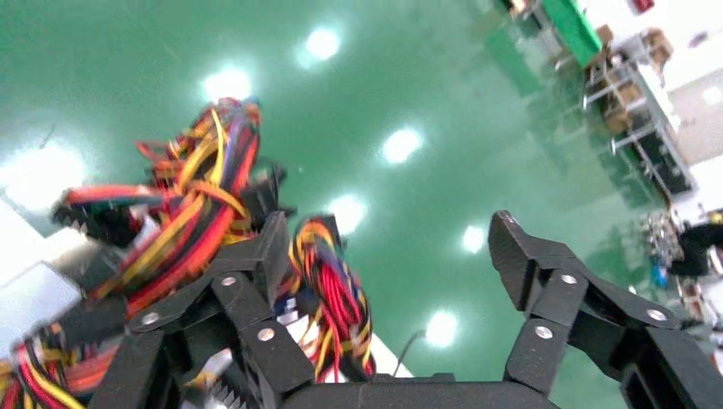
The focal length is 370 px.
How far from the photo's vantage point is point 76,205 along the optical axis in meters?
0.195

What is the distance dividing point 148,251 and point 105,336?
0.043m

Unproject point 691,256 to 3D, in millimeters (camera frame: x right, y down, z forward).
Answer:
(3205, 472, 3597)

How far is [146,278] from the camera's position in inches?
7.36

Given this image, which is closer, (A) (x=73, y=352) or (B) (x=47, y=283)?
(A) (x=73, y=352)

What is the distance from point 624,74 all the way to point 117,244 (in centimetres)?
486.5

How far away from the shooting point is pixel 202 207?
0.192 meters

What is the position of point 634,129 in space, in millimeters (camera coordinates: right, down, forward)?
(3141, -913, 4270)

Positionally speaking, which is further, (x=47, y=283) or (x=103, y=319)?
(x=47, y=283)

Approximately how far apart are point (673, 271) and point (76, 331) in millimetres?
4910

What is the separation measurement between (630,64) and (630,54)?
169 mm

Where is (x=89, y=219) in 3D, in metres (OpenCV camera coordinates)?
(-0.148, 0.006, 0.199)

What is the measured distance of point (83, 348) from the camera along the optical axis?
0.156m

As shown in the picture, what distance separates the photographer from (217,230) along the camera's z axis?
195 mm

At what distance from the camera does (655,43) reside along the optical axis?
378.8 centimetres

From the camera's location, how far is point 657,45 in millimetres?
3782

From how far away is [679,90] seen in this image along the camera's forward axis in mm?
4177

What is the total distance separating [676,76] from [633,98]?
638 mm

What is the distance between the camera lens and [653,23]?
12.785ft

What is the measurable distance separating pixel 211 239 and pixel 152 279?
3.5 cm
